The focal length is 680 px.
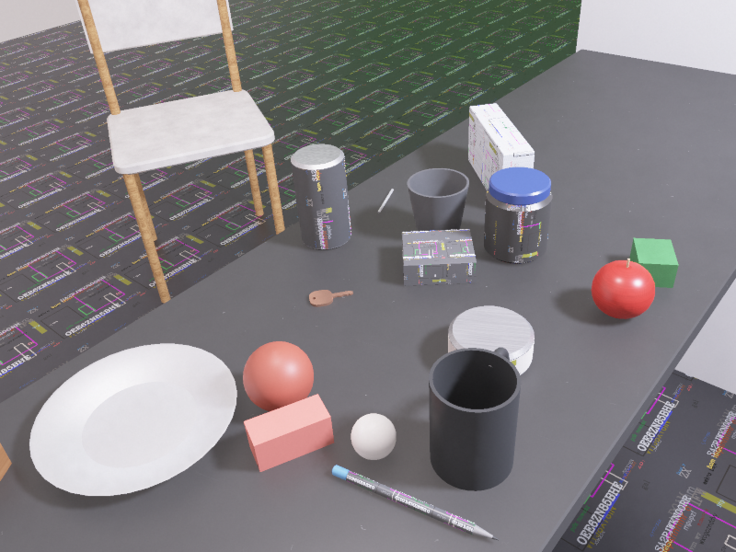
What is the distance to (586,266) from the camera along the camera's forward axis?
0.813 metres

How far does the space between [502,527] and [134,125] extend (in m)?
1.780

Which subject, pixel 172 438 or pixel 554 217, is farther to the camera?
pixel 554 217

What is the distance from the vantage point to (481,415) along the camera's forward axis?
0.513m

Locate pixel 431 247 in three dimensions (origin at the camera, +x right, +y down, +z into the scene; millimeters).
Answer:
(75, -34, 811)

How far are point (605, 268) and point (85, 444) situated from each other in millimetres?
548

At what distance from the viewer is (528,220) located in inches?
30.83

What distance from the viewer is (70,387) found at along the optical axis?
0.673 metres

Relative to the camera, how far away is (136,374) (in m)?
0.696

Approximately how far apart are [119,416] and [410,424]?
28.2 cm

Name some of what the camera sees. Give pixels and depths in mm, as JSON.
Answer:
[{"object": "key", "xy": [326, 297], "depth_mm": 789}, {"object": "mug", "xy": [473, 434], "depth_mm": 526}, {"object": "cup", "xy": [438, 207], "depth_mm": 827}, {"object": "jar", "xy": [517, 214], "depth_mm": 779}]

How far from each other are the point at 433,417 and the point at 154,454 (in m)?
0.261

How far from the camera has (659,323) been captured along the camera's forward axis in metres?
0.722

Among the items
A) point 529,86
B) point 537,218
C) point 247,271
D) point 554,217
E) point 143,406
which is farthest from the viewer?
point 529,86

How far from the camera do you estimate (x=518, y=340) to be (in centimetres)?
66.1

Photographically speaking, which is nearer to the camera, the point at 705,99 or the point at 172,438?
the point at 172,438

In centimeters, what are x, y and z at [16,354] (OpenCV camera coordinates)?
(-98.5, 22.0, 189.6)

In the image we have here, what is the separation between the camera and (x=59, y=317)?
2.021 m
